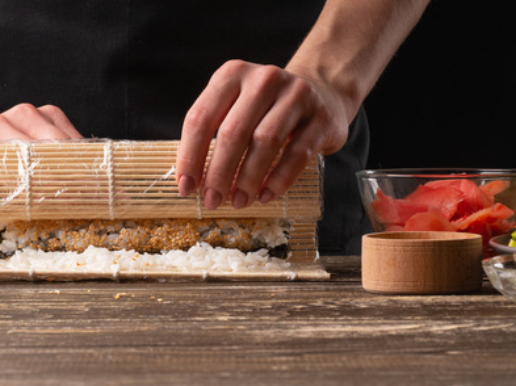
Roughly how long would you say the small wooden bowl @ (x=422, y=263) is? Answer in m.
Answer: It's about 0.072 meters long.
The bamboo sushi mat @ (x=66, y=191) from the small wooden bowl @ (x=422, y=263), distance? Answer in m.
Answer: I'd say 0.240 meters.
